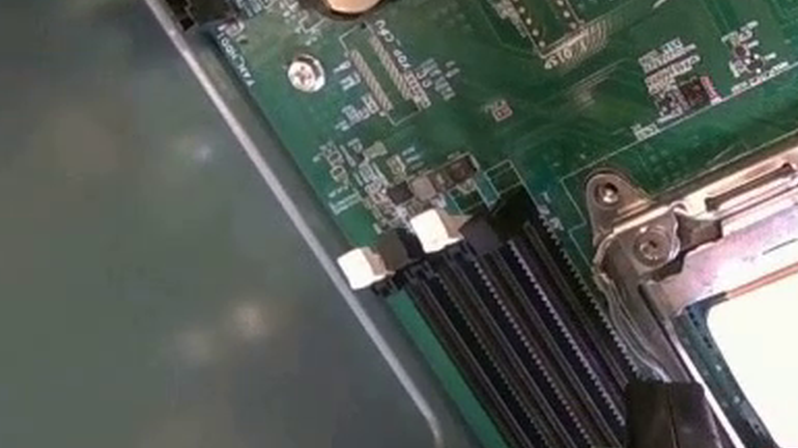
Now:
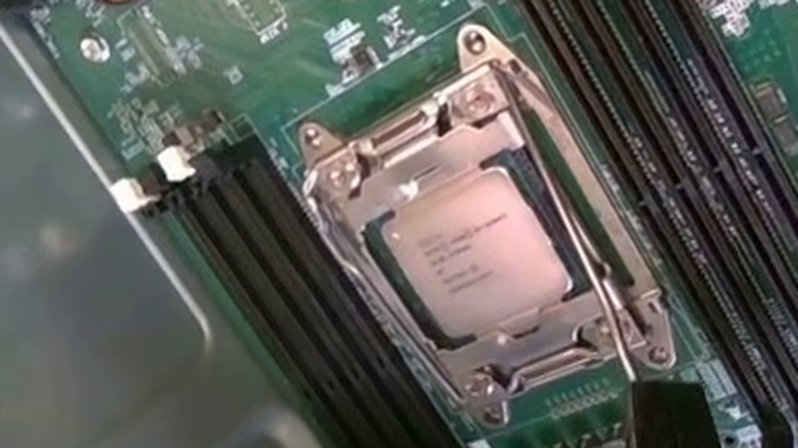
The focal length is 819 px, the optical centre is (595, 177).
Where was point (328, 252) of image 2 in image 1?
[612, 337]
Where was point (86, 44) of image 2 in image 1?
[295, 69]
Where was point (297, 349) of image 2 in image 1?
out of view
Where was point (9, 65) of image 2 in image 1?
[197, 98]
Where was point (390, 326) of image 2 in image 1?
hidden
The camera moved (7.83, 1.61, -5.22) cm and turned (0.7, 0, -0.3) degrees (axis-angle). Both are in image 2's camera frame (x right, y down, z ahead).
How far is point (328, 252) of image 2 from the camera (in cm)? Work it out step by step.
In image 1: (612, 337)
Lens distortion: small
Corrected for the turn = (612, 337) rotated by (-0.7, 0, 0.3) degrees = (611, 348)
Shift in x = 611 - 328 = 283 px
Pixels from centre = 611 - 595 = 16 px
Depth = (focal length * move right - pixels from centre * move ahead) / shift = (819 * 7.83 - 16 * (-5.22)) / 283 = (6412.77 - (-83.52)) / 283 = 6496.29 / 283 = 23.0 cm
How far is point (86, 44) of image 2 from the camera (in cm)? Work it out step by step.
In image 1: (295, 69)
Lens distortion: small
Corrected for the turn = (295, 69) rotated by (-0.7, 0, 0.3) degrees = (296, 78)
Shift in x = 296 - 86 = 210 px
Pixels from centre = 296 - 595 = -299 px
Depth = (focal length * move right - pixels from centre * move ahead) / shift = (819 * 7.83 - (-299) * (-5.22)) / 210 = (6412.77 - 1560.78) / 210 = 4851.99 / 210 = 23.1 cm
